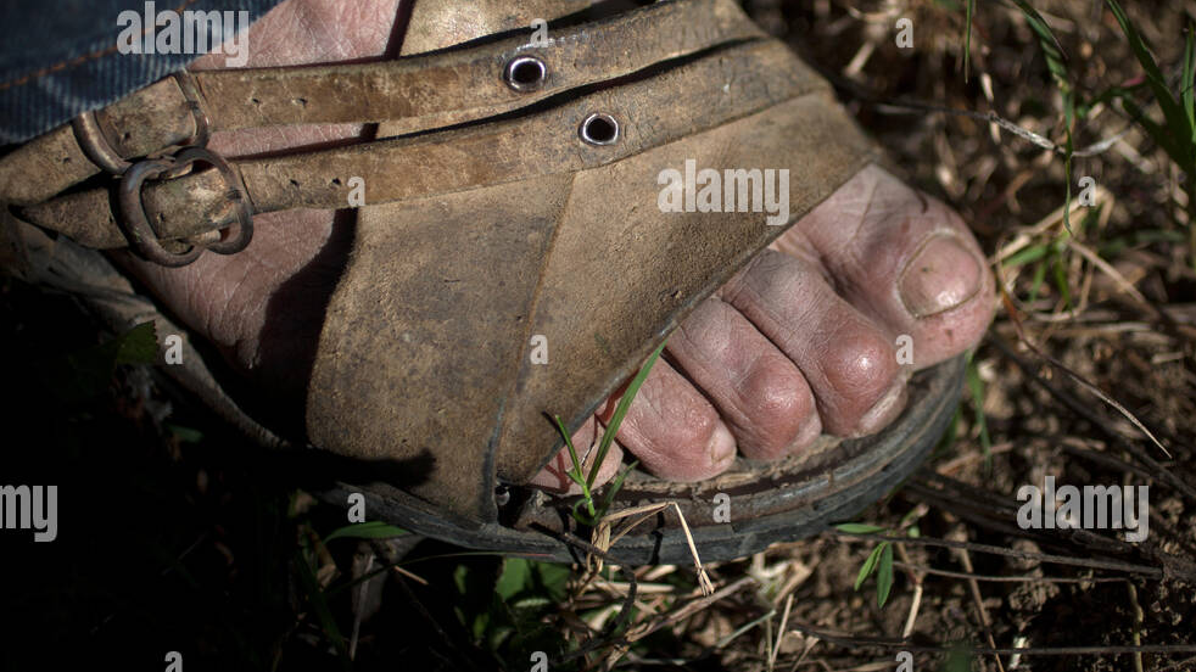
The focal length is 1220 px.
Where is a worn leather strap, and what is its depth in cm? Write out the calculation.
Pixel: (452, 152)
Edges: (33, 222), (819, 77)
Size in the image = √((819 − 33)² + (222 − 77)²) = 799 px
True size ≈ 17.6 cm
Distance = focal length × true size / size in the image = 1220 × 17.6 / 799 = 26.9 cm
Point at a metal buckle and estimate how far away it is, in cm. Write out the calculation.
Pixel: (111, 152)
Edges: (80, 147), (205, 110)
Size in the image = √((205 − 80)² + (147 − 110)²) = 130 px
True size ≈ 2.8 cm
Distance = focal length × true size / size in the image = 1220 × 2.8 / 130 = 26.3 cm
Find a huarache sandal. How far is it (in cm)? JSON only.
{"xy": [484, 233], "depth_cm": 26.9}
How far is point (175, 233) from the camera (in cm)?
26.8
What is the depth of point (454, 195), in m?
0.271
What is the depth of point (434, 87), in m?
0.269
